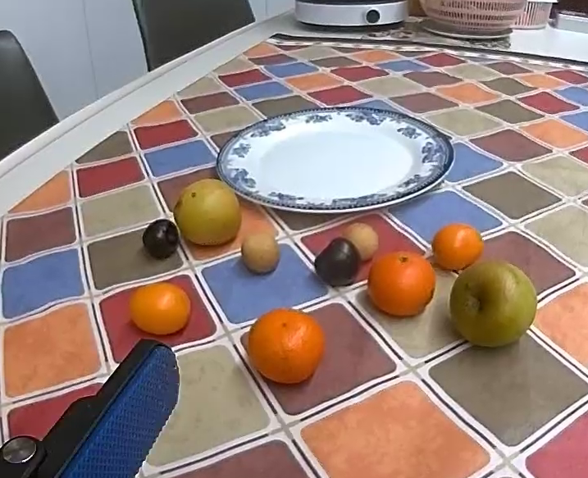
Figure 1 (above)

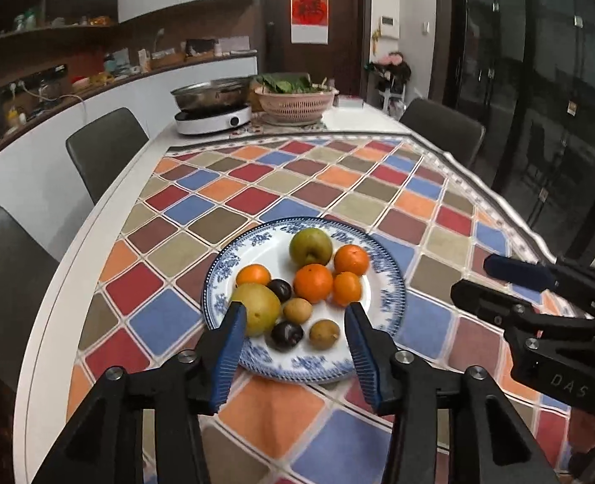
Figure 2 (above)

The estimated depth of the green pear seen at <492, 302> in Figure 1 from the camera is 24.5 cm.
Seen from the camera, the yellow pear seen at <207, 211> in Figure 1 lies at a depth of 34.2 cm.
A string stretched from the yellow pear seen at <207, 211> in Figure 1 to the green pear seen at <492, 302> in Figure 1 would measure 19.4 cm.
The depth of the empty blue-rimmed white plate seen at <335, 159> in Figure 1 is 46.3 cm.
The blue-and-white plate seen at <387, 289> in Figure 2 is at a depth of 25.8 cm.
